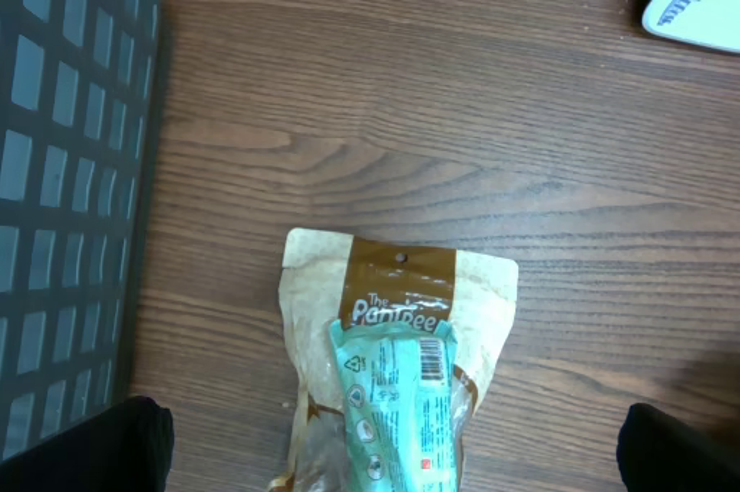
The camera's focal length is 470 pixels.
[request] Is a 6 cm forward movement of the gripper going to undershoot the teal packet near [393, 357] with the fingertips?
[reply] yes
[request] In the frame, is the barcode right or left of the jaws?
[reply] right
[request] Determine whether a 30 cm forward translation of the gripper moves the fingertips beyond the point level with the snack pouch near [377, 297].
[reply] yes
